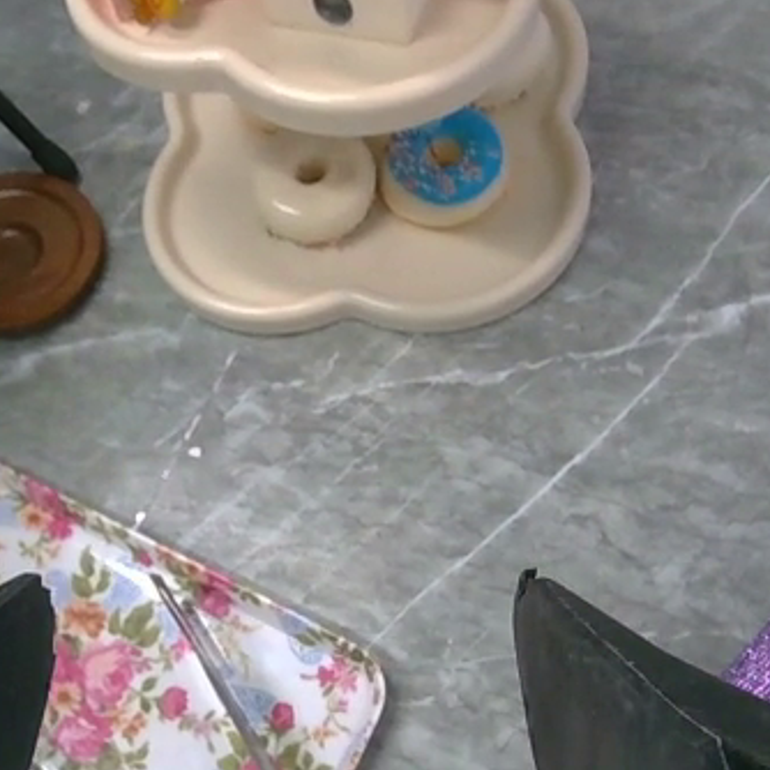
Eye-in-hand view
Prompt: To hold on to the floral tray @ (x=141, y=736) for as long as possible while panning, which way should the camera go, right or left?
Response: Left.

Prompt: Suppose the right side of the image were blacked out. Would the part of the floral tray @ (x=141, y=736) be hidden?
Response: No.

